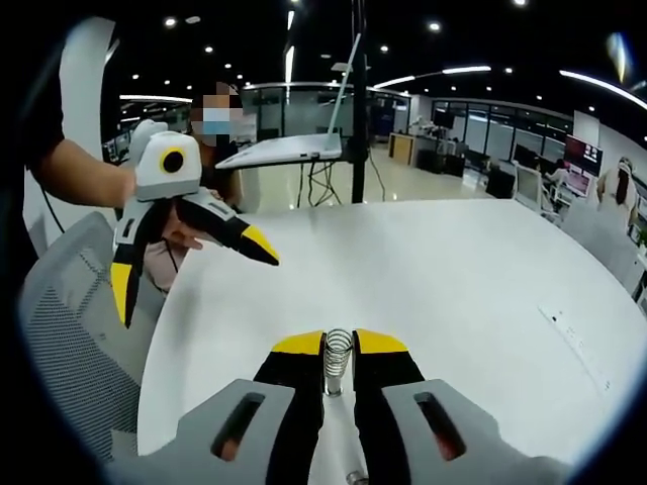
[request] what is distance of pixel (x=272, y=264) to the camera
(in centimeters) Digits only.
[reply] 21.0
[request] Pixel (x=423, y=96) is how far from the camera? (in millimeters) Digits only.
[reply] 4875
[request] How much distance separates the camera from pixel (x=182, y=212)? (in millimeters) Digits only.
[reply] 197
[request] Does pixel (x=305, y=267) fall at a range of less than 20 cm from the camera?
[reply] No
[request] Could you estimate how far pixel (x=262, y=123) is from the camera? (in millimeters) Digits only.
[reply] 4843
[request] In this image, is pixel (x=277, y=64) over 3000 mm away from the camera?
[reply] Yes
